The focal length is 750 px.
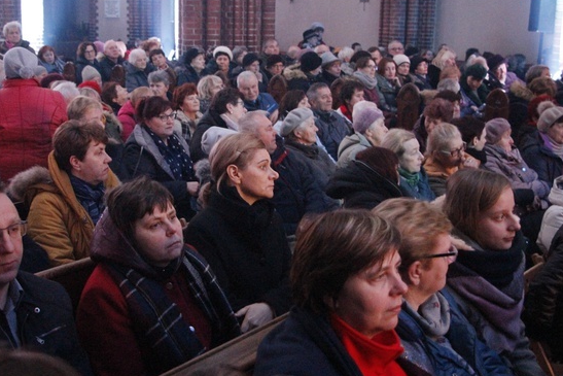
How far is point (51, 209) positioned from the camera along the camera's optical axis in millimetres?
4022

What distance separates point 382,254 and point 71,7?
2363cm

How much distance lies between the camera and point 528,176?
6.45 m

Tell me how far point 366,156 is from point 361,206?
38 centimetres

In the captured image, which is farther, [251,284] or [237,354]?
[251,284]

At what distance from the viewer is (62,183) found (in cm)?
414

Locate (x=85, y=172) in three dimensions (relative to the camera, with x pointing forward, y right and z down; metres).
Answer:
(4.27, -1.12, -0.09)

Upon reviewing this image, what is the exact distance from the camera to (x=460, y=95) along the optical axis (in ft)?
30.1

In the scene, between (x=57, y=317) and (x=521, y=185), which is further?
(x=521, y=185)

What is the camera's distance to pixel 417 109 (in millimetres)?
9226

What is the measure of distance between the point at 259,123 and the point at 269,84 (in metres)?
4.81

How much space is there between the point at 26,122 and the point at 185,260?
3014mm

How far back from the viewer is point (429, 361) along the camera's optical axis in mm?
2660

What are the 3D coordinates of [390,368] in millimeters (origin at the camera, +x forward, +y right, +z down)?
(2423, 351, 580)

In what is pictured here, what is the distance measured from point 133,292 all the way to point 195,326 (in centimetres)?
35

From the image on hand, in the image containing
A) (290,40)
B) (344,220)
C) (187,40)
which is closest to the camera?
(344,220)

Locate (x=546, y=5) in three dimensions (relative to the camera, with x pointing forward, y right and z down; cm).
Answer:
(1721, 600, -413)

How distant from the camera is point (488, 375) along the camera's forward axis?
296 centimetres

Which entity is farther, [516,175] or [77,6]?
[77,6]

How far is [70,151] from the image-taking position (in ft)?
13.8

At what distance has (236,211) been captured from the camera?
369cm

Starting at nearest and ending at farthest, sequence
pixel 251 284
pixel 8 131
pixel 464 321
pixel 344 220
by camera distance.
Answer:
pixel 344 220
pixel 464 321
pixel 251 284
pixel 8 131

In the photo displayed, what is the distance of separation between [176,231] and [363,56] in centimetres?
806
